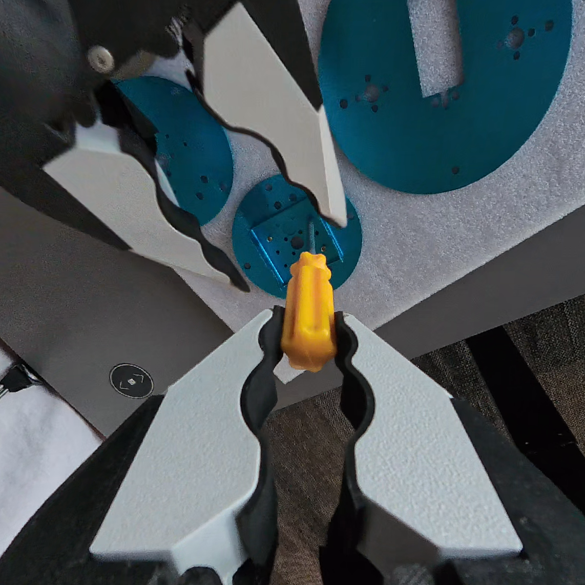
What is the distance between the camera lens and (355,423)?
0.329 feet

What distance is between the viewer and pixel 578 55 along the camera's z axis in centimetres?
21.4

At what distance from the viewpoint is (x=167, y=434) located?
83mm

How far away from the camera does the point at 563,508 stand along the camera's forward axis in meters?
0.063

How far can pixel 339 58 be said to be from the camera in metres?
0.223

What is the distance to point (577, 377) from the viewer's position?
108.8 cm

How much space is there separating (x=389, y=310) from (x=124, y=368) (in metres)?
0.207

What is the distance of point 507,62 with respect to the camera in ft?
0.711

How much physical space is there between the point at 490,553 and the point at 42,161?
153 mm

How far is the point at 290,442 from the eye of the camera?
50.74 inches

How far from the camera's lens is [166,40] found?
0.121 meters

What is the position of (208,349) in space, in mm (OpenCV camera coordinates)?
(-62, 47, 309)

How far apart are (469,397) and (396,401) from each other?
1219 mm

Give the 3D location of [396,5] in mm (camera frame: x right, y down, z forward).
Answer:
(50, -129, 213)

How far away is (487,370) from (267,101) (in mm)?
759

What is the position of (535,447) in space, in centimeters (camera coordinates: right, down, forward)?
(36.7, 23.9, 57.4)
